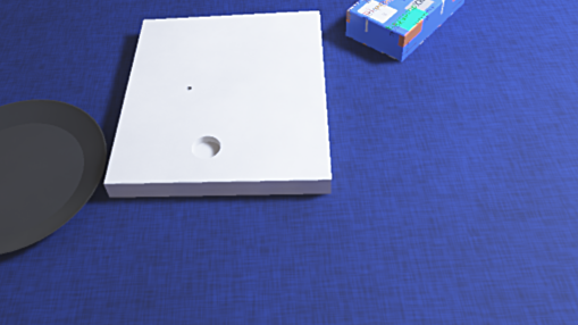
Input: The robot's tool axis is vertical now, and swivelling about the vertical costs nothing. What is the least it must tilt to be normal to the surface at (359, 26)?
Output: 90 degrees.
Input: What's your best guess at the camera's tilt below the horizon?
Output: 52 degrees.
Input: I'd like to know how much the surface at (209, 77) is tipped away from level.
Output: 0 degrees.
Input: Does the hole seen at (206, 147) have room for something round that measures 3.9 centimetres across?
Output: Nope.
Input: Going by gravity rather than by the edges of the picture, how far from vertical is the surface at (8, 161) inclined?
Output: 90 degrees.
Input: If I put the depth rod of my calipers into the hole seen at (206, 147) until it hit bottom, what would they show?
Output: 0.7 centimetres.
